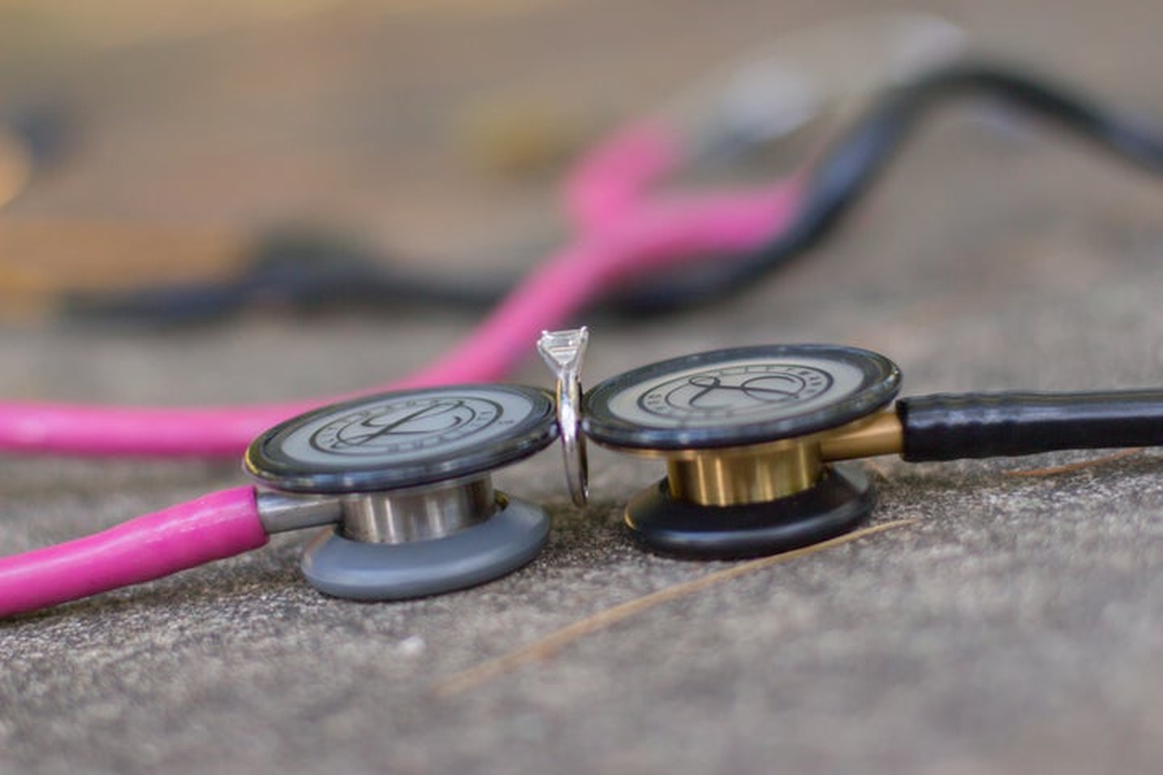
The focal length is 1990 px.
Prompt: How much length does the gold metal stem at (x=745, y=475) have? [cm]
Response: 2.1 cm

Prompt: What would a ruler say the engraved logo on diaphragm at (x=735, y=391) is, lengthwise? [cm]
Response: 2.7 cm

